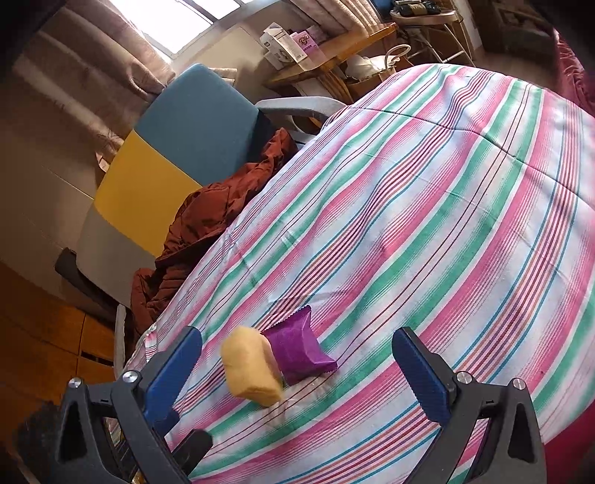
Query: the depth at the packet seen at column 299, row 348?
Result: 7.1 inches
Query: From this vantage point, how far off is the sponge seen at column 251, row 367?
Result: 7.0 inches
Query: What's the distance to point column 339, row 450 from the camera position?
Result: 5.6 inches
Query: How far is point column 164, row 314 from me, looking through this camera?
Result: 17.1 inches
